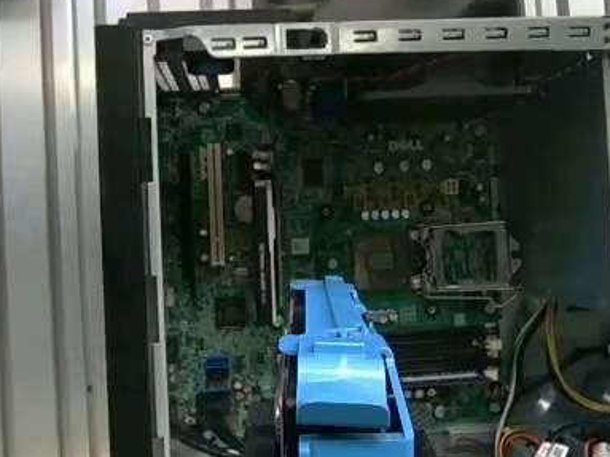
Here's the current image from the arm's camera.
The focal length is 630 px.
The z-distance from the camera to the point at (126, 74) is 291 mm.
Taking depth into account, the point at (126, 74) and the point at (169, 274) are 188 mm apart.
The point at (153, 303) is at a depth of 298 mm.
The photo places the point at (166, 413) at a depth of 301 mm.
Of the point at (363, 346) and the point at (169, 274), the one with the larger depth is the point at (169, 274).
Measured from the camera, the point at (58, 34) is 457 mm away.
